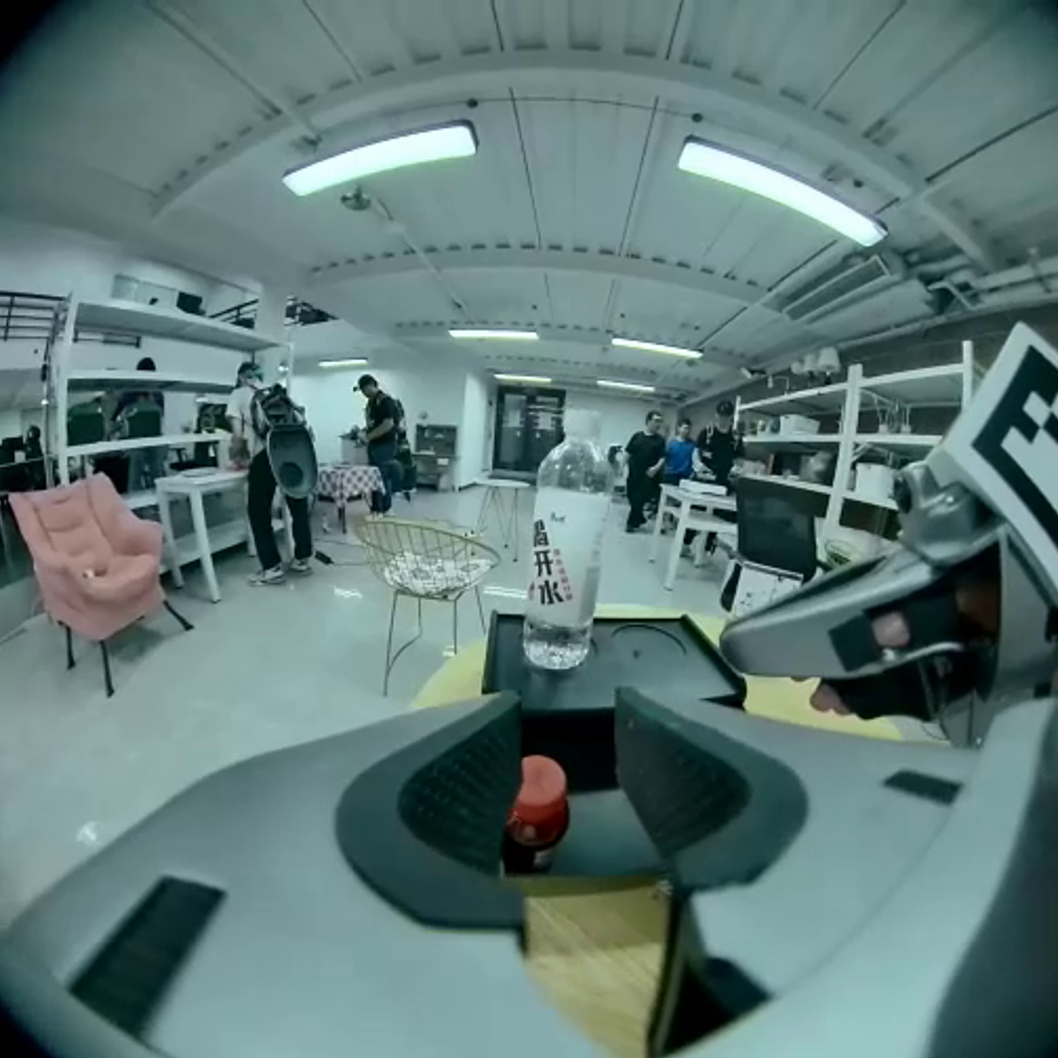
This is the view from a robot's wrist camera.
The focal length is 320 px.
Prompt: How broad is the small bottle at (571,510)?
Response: 5.3 centimetres

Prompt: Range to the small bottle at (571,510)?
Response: 23.2 centimetres

